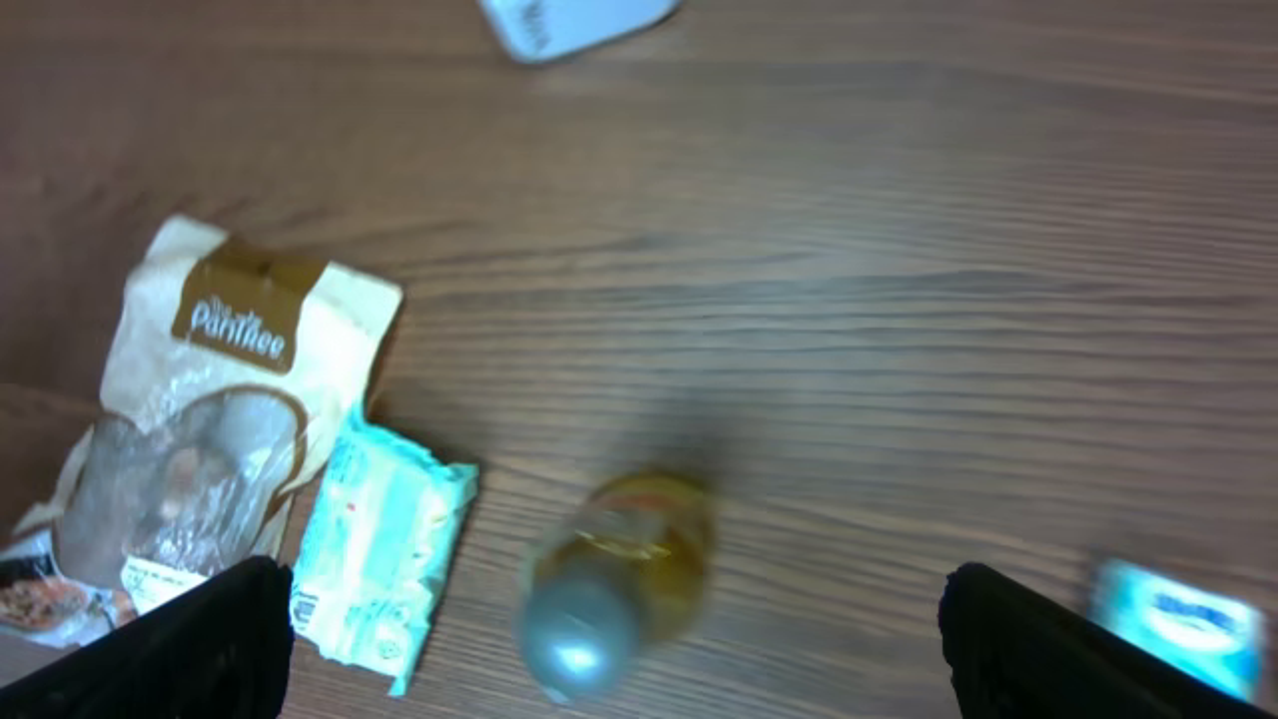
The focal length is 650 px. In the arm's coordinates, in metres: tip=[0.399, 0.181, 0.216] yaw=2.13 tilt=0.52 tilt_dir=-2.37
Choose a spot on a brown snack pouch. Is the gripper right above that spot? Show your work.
Brown snack pouch: at (250, 330)
Where the gripper would land: (688, 465)
Offset right in the picture ≈ -0.228 m
Offset up in the picture ≈ 0.066 m
Picture right, in the arm's axes = (cos(yaw), sin(yaw)) = (cos(2.13), sin(2.13)) = (-0.531, 0.848)
Picture up, in the arm's axes = (-sin(yaw), cos(yaw)) = (-0.848, -0.531)
Move = offset right × picture right + offset up × picture up = -0.228 × (-0.531, 0.848) + 0.066 × (-0.848, -0.531) = (0.065, -0.228) m
Goal = tip + move = (0.399, 0.181) + (0.065, -0.228) = (0.464, -0.047) m
Length of the move = √(0.065² + (-0.228)²) = 0.237 m
Lined up (within 0.02 m)? 0.237 ≥ 0.02, so no
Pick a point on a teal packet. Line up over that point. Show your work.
Teal packet: at (370, 572)
Where the gripper would land: (688, 465)
Offset right in the picture ≈ -0.152 m
Offset up in the picture ≈ -0.052 m
Picture right, in the arm's axes = (cos(yaw), sin(yaw)) = (cos(2.13), sin(2.13)) = (-0.531, 0.848)
Picture up, in the arm's axes = (-sin(yaw), cos(yaw)) = (-0.848, -0.531)
Move = offset right × picture right + offset up × picture up = -0.152 × (-0.531, 0.848) + (-0.052) × (-0.848, -0.531) = (0.125, -0.101) m
Goal = tip + move = (0.399, 0.181) + (0.125, -0.101) = (0.524, 0.080) m
Length of the move = √(0.125² + (-0.101)²) = 0.161 m
Already lined up (within 0.02 m)? 0.161 ≥ 0.02, so no
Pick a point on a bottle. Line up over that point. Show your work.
Bottle: at (614, 572)
Where the gripper would land: (688, 465)
Offset right in the picture ≈ -0.013 m
Offset up in the picture ≈ -0.013 m
Picture right, in the arm's axes = (cos(yaw), sin(yaw)) = (cos(2.13), sin(2.13)) = (-0.531, 0.848)
Picture up, in the arm's axes = (-sin(yaw), cos(yaw)) = (-0.848, -0.531)
Move = offset right × picture right + offset up × picture up = -0.013 × (-0.531, 0.848) + (-0.013) × (-0.848, -0.531) = (0.018, -0.004) m
Goal = tip + move = (0.399, 0.181) + (0.018, -0.004) = (0.417, 0.177) m
Length of the move = √(0.018² + (-0.004)²) = 0.018 m
Already lined up (within 0.02 m)? 0.018 < 0.02, so yes
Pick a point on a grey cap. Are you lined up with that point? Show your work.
Grey cap: at (584, 622)
Where the gripper would land: (688, 465)
Offset right in the picture ≈ -0.017 m
Offset up in the picture ≈ -0.022 m
Picture right, in the arm's axes = (cos(yaw), sin(yaw)) = (cos(2.13), sin(2.13)) = (-0.531, 0.848)
Picture up, in the arm's axes = (-sin(yaw), cos(yaw)) = (-0.848, -0.531)
Move = offset right × picture right + offset up × picture up = -0.017 × (-0.531, 0.848) + (-0.022) × (-0.848, -0.531) = (0.028, -0.003) m
Goal = tip + move = (0.399, 0.181) + (0.028, -0.003) = (0.427, 0.178) m
Length of the move = √(0.028² + (-0.003)²) = 0.028 m
Lined up (within 0.02 m)? 0.028 ≥ 0.02, so no
